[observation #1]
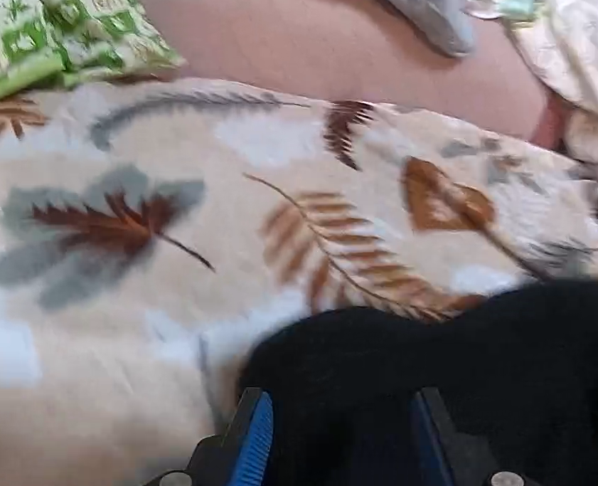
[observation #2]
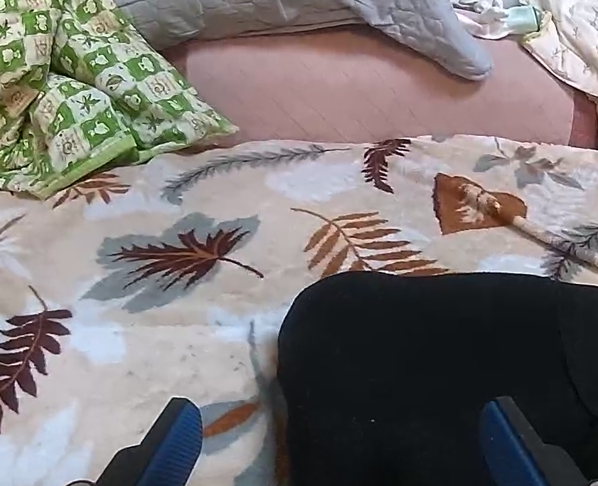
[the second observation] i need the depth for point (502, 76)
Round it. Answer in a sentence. Point (502, 76) has a depth from the camera of 23in.
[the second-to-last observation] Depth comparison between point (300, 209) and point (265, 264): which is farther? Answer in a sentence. Ranking point (300, 209) and point (265, 264) by depth, the farther comes out as point (300, 209).
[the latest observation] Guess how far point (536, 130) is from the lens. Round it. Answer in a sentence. Seen from the camera, point (536, 130) lies at a depth of 24in.
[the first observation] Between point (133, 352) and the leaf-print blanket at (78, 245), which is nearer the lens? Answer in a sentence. Weighing the leaf-print blanket at (78, 245) against point (133, 352) for camera distance, the nearer is point (133, 352).
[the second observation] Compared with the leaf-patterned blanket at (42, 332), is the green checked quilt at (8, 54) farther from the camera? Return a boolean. true
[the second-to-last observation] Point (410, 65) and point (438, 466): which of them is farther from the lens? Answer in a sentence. Of the pair point (410, 65) and point (438, 466), the one farther out is point (410, 65).
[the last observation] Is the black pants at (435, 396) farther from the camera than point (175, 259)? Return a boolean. false
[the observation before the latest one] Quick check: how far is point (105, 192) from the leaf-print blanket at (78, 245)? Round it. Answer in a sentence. Measured in 3D, the distance from point (105, 192) to the leaf-print blanket at (78, 245) is 2in.
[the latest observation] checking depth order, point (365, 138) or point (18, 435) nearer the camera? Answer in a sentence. From the camera's viewpoint, the closer of point (365, 138) and point (18, 435) is point (18, 435).
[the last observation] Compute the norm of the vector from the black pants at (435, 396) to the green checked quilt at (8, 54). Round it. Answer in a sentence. The straight-line distance between the black pants at (435, 396) and the green checked quilt at (8, 54) is 21in.
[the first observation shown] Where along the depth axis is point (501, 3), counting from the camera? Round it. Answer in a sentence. In camera coordinates, point (501, 3) has a depth of 21in.
